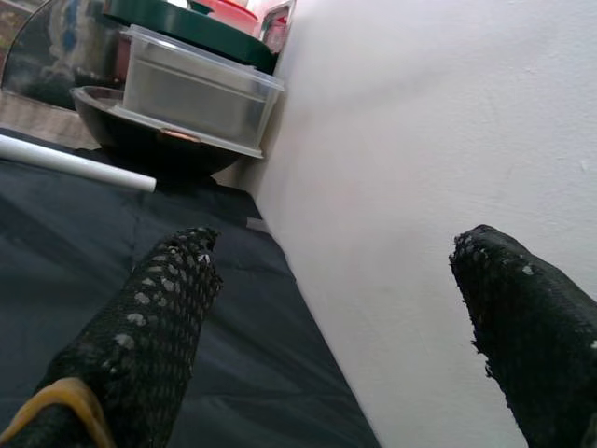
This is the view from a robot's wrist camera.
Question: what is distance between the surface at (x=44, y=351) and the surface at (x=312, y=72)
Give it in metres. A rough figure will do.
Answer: 0.53 m.

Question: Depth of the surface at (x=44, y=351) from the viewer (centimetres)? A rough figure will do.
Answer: 26 cm.

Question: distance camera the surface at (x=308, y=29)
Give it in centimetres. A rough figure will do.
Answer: 68 cm.

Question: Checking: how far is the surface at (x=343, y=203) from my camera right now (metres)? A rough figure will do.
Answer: 0.44 m.

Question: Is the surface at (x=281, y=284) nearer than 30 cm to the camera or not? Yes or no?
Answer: No.

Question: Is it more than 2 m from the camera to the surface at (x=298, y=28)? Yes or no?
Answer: No.

